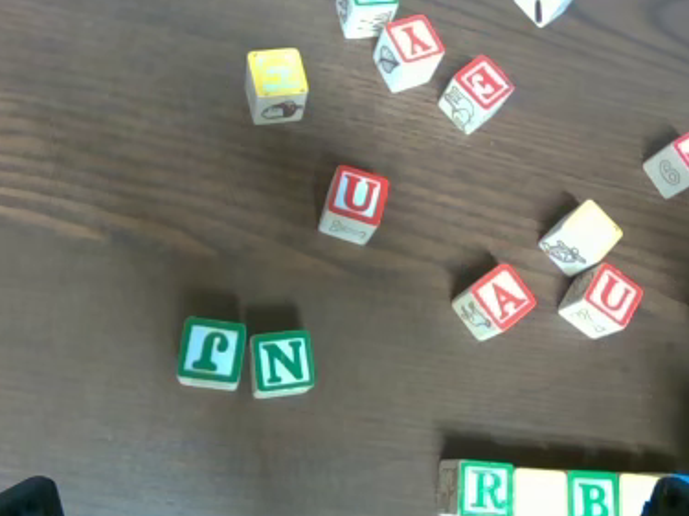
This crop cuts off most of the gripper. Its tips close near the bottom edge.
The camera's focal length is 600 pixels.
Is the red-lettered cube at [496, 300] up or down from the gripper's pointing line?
down

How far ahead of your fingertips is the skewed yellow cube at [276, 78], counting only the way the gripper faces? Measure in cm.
28.9 cm

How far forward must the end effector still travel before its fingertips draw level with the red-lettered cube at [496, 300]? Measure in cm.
22.7 cm

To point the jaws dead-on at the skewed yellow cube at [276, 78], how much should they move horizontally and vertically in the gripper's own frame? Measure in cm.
4.0 cm to the left, 3.7 cm up

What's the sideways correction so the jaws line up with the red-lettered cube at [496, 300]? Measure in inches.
3.3 in to the right

